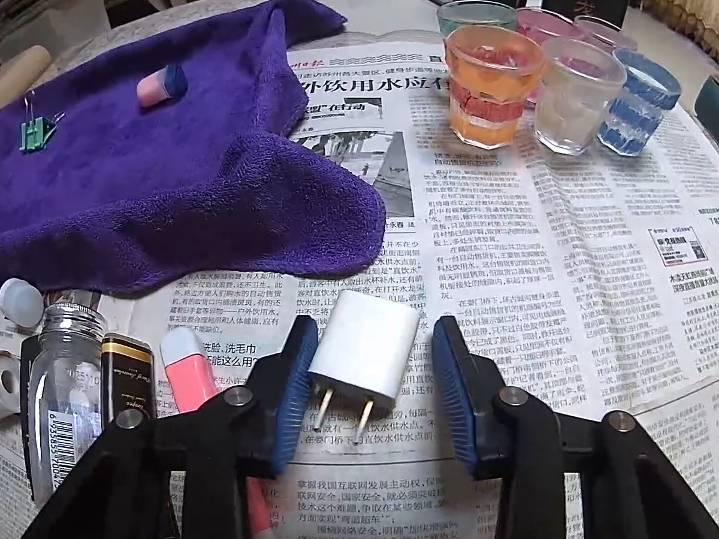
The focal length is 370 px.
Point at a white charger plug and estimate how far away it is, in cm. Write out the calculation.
Pixel: (368, 351)
Edges: (315, 353), (402, 380)
Apparent size = √((402 - 315)² + (380 - 353)²) = 91 px
Physical size ≈ 2.5 cm
Distance = focal length × physical size / apparent size = 370 × 2.5 / 91 = 10.2 cm
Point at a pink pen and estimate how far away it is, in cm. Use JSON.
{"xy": [187, 374], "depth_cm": 10.6}
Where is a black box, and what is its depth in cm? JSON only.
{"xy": [126, 381], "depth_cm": 9.9}
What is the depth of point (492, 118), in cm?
16.4
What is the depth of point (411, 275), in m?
0.14
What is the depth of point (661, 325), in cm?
11.9
